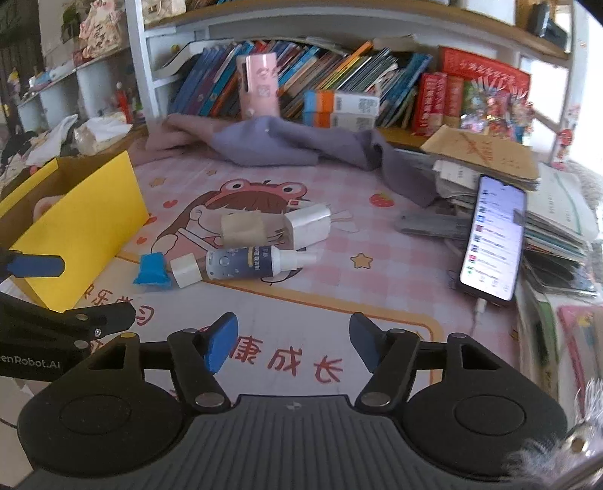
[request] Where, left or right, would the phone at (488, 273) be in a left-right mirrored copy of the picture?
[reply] left
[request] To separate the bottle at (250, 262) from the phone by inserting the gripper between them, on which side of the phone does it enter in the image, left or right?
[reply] left
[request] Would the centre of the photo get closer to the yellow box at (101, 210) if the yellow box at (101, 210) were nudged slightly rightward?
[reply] yes
